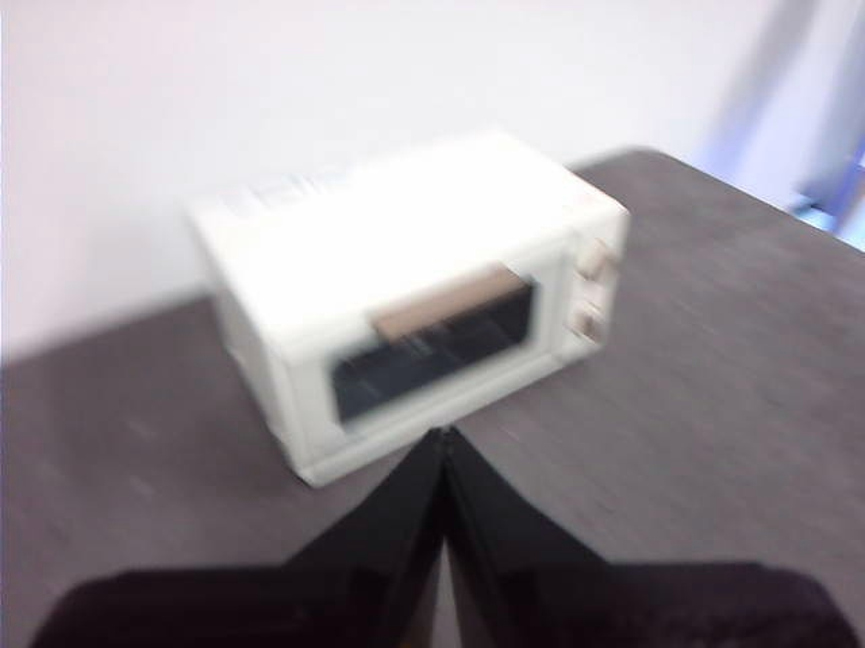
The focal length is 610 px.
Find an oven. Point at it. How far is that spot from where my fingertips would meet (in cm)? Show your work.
Where the fingertips would meet: at (447, 472), depth ~ 12.3 cm
Oven: at (406, 230), depth ~ 55.5 cm
Ahead = object depth - fingertip depth = 55.5 - 12.3 = 43.2 cm
Right of the fingertips ~ -3.4 cm
Down from the fingertips ~ -11.6 cm
Straight-line distance = sqrt(ahead**2 + right**2 + down**2) = sqrt(43.2**2 + (-3.4)**2 + (-11.6)**2) = 44.9 cm
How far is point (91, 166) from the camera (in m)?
0.677
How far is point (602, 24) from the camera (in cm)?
95.3
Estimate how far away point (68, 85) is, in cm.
62.4
